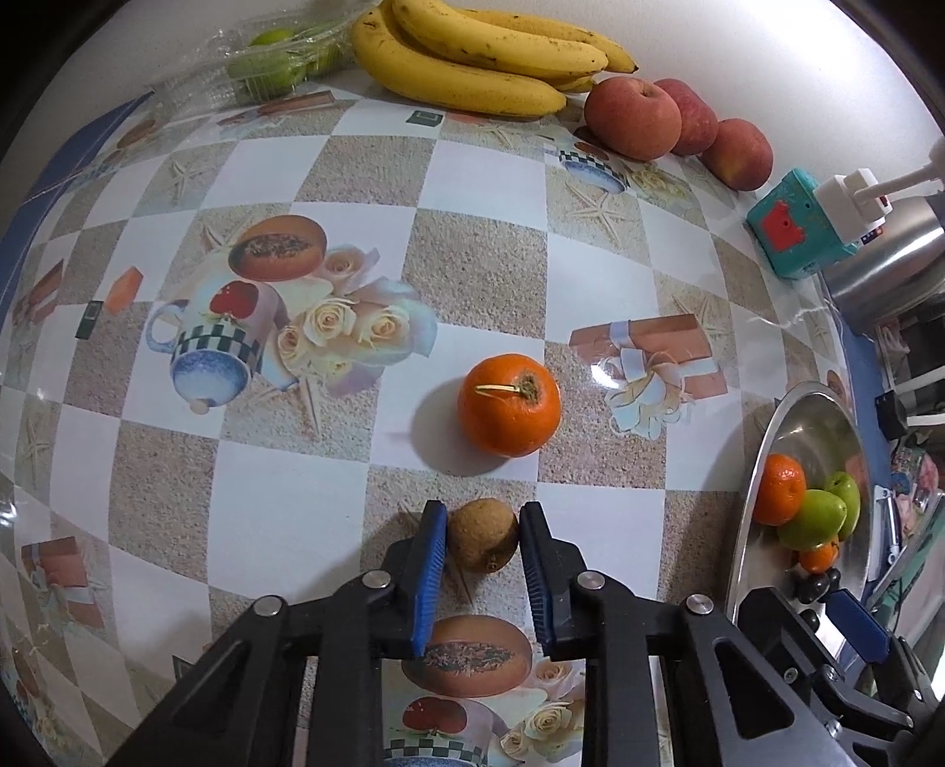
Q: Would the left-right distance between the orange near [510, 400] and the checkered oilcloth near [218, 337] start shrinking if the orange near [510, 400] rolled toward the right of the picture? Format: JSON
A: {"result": "no"}
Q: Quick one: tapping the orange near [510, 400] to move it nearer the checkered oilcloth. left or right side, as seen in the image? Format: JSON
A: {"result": "right"}
